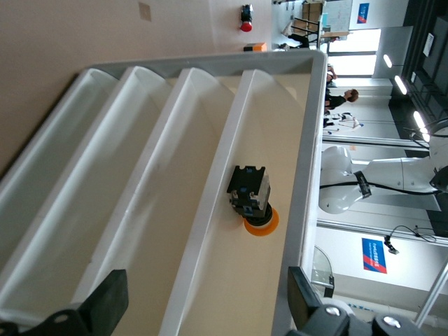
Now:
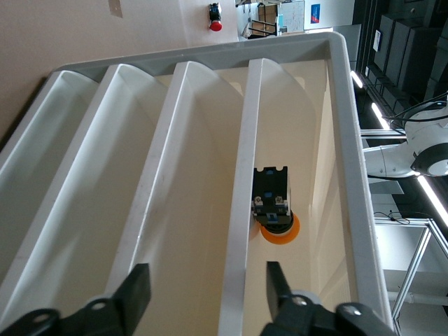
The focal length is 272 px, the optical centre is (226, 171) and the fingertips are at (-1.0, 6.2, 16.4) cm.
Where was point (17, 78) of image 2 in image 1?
[54, 73]
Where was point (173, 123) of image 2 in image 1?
[171, 121]
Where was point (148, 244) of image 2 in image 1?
[135, 219]
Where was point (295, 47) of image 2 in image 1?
[285, 62]
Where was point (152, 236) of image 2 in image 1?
[142, 212]
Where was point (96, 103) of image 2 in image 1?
[113, 98]
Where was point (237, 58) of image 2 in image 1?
[235, 67]
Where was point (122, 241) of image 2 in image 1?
[114, 212]
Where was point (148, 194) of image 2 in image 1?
[139, 178]
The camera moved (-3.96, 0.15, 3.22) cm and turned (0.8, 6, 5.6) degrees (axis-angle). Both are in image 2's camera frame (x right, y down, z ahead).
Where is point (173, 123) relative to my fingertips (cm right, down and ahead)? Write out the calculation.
Match in image 1: (171, 121)
Lens distortion: small
With the camera's turn undone = (171, 121) rotated by (-0.8, -6, -5.6) degrees = (136, 131)
Parallax in x = 136 - 173 = -37 px
Pixels from centre = 136 - 226 = -90 px
Depth = (focal length · move right - pixels from centre · move ahead) / parallax = (272 · (-3.96) - (-90) · 3.22) / (-37) = (-1077.12 - (-289.8)) / (-37) = -787.32 / (-37) = 21.3 cm
Right of the camera = (x - centre x) · depth / focal length = (173 - 226) · 21.3 / 272 = -4.2 cm
Down from the camera = (y - centre y) · depth / focal length = (123 - 171) · 21.3 / 272 = -3.8 cm
From the fingertips = (right, down, depth) - fingertips = (-4.2, -3.8, 21.3) - (-1.0, 6.2, 16.4) = (-3.2, -10.0, 4.9) cm
Between the fingers? no
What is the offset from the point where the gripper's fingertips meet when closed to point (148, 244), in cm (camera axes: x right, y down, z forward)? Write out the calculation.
Match in image 1: (135, 219)
Lens distortion: small
With the camera's turn undone = (135, 219) rotated by (-0.8, -6, -5.6) degrees = (107, 235)
Parallax in x = 107 - 148 = -41 px
Pixels from centre = 107 - 226 = -119 px
Depth = (focal length · move right - pixels from centre · move ahead) / parallax = (272 · (-3.96) - (-119) · 3.22) / (-41) = (-1077.12 - (-383.18)) / (-41) = -693.94 / (-41) = 16.9 cm
Right of the camera = (x - centre x) · depth / focal length = (148 - 226) · 16.9 / 272 = -4.8 cm
Down from the camera = (y - centre y) · depth / focal length = (244 - 171) · 16.9 / 272 = 4.5 cm
From the fingertips = (right, down, depth) - fingertips = (-4.8, 4.5, 16.9) - (-1.0, 6.2, 16.4) = (-3.8, -1.7, 0.5) cm
Between the fingers? maybe
